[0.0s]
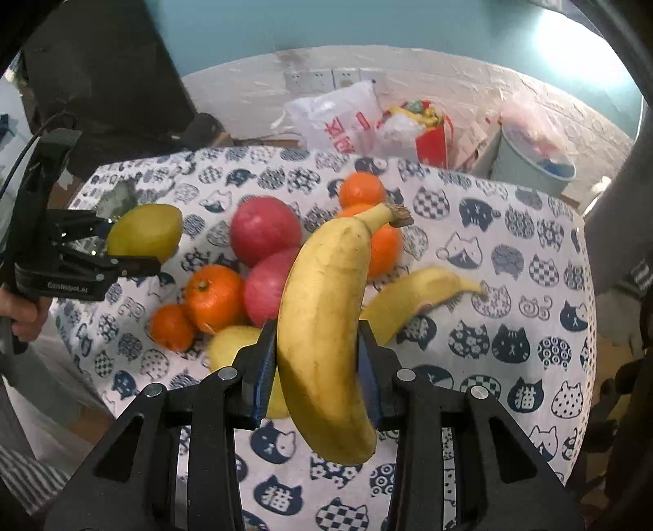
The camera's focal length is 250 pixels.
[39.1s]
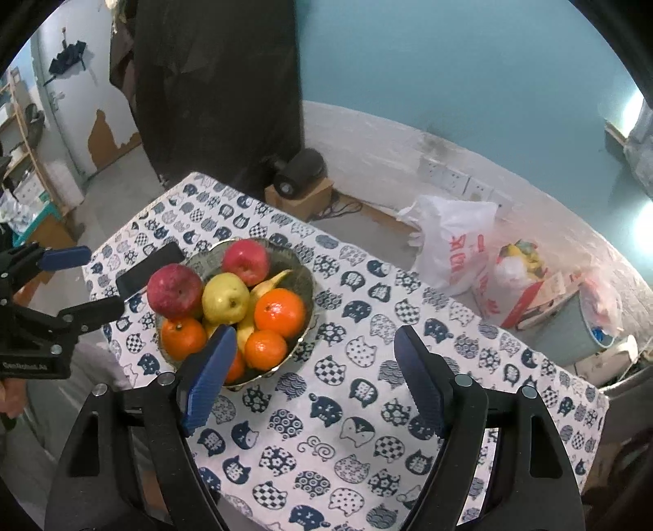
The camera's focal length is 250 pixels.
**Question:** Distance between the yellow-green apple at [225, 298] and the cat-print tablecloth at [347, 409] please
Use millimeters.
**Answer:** approx. 196 mm

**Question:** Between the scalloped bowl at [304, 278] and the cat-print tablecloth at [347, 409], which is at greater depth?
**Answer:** the scalloped bowl

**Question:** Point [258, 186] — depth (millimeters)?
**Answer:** approx. 930 mm

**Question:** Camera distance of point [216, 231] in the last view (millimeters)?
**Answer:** approx. 480 mm

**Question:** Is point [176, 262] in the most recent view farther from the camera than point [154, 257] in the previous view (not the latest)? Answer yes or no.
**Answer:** yes

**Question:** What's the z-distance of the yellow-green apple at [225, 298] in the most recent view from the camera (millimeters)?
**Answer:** approx. 281 mm

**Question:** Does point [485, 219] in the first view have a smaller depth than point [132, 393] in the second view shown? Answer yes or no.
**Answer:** no

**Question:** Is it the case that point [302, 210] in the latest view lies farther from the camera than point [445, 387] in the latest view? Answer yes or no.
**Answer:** yes

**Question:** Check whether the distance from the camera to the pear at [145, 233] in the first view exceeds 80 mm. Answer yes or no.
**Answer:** yes

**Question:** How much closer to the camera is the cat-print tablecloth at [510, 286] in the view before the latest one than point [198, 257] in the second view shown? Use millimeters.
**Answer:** 200 mm

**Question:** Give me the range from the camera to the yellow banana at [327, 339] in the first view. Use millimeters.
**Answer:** approx. 93 mm

